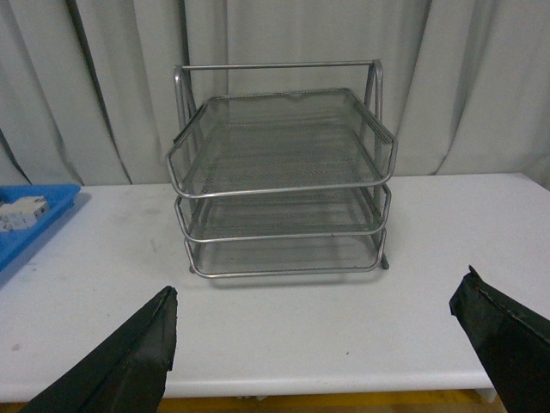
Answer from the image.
Prompt: how far apart the spot at pixel (277, 285) and the spot at pixel (167, 70)
Measure in centimetres.
Response: Approximately 42.0 cm.

Prompt: Along the viewing direction, how far away is the spot at pixel (171, 77), in centimetres?
Response: Approximately 60.9 cm.

Prompt: Which of the spot at pixel (366, 114) and the spot at pixel (508, 150) is the camera farther from?
Response: The spot at pixel (508, 150).

Prompt: camera to the spot at pixel (277, 285) longer than camera to the spot at pixel (149, 58)?
Response: No.

Prompt: How much is the distance from the spot at pixel (171, 77) to the spot at pixel (508, 150), in centimetres?
Response: Approximately 69.2 cm.

Prompt: How far away from the viewer does the spot at pixel (504, 261) sit, in centimetres?
Response: Approximately 51.2 cm.

Prompt: I need to know: is the spot at pixel (167, 70) over 30 cm from the camera?
Response: Yes.

